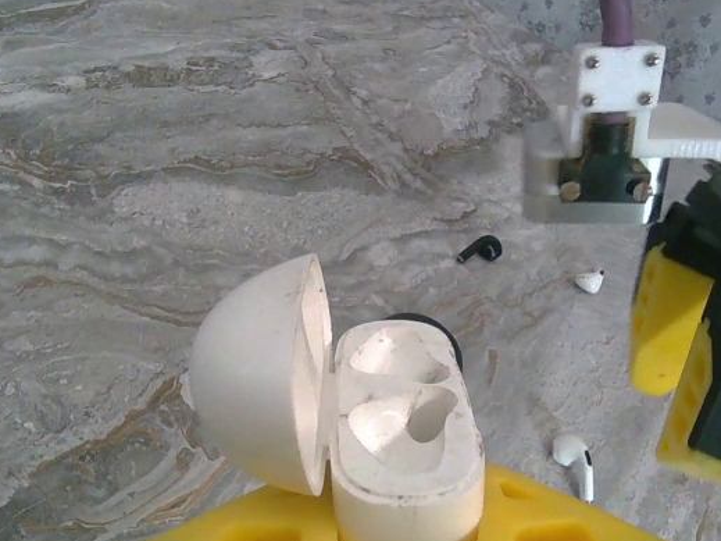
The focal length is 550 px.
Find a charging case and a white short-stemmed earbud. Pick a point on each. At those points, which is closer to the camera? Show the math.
Charging case: pixel (407, 474), depth ≈ 6.8 cm
White short-stemmed earbud: pixel (574, 462), depth ≈ 27.0 cm
Comparison: 6.8 < 27.0
Closer to the camera: charging case
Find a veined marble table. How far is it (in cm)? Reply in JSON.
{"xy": [154, 171], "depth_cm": 31.3}
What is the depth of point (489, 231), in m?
0.372
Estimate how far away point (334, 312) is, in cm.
28.7
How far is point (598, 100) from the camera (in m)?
0.136
